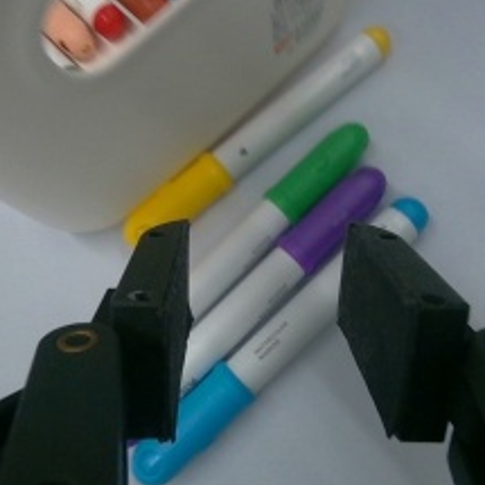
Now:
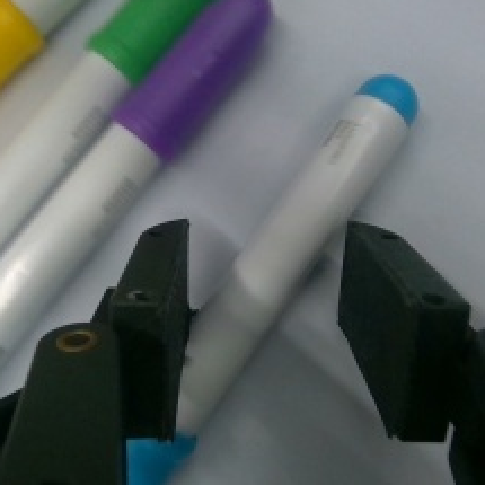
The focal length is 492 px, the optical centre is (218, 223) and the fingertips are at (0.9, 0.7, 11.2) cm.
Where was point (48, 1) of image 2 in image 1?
[241, 163]
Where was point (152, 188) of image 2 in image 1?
[300, 291]
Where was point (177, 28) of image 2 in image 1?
[322, 190]
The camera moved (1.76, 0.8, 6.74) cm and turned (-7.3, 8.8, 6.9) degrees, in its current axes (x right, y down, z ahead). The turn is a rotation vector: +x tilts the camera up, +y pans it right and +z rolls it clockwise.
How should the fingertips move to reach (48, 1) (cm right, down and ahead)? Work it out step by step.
Match in image 1: (241, 163)
Lens distortion: small
Corrected for the turn = (241, 163) rotated by (7.3, -8.8, -6.9) degrees = (153, 100)
Disparity in x = 153 − 48 = 105 px
Pixels from centre = 153 − 218 = -65 px
Depth = (focal length × move right − pixels from centre × move ahead) / disparity = (492 × 1.76 − (-65) × 6.74) / 105 = (865.92 − (-438.1)) / 105 = 1304.02 / 105 = 12.4 cm
Right of the camera = (x − centre x) × depth / focal length = (48 − 218) × 12.4 / 492 = -4.3 cm
Down from the camera = (y − centre y) × depth / focal length = (1 − 223) × 12.4 / 492 = -5.6 cm
From the fingertips = (right, down, depth) − fingertips = (-4.3, -5.6, 12.4) − (0.9, 0.7, 11.2) = (-5.2, -6.3, 1.2) cm
Between the fingers? no
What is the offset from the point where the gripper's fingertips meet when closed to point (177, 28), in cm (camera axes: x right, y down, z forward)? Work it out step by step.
Match in image 1: (322, 190)
Lens distortion: small
Corrected for the turn = (322, 190) rotated by (7.3, -8.8, -6.9) degrees = (238, 120)
Disparity in y = 120 − 28 = 92 px
Pixels from centre = 120 − 223 = -103 px
Depth = (focal length × move down − pixels from centre × move ahead) / disparity = (492 × 0.8 − (-103) × 6.74) / 92 = (393.6 − (-694.22)) / 92 = 1087.82 / 92 = 11.8 cm
Right of the camera = (x − centre x) × depth / focal length = (177 − 218) × 11.8 / 492 = -1.0 cm
Down from the camera = (y − centre y) × depth / focal length = (28 − 223) × 11.8 / 492 = -4.7 cm
From the fingertips = (right, down, depth) − fingertips = (-1.0, -4.7, 11.8) − (0.9, 0.7, 11.2) = (-1.9, -5.4, 0.6) cm
Between the fingers? no
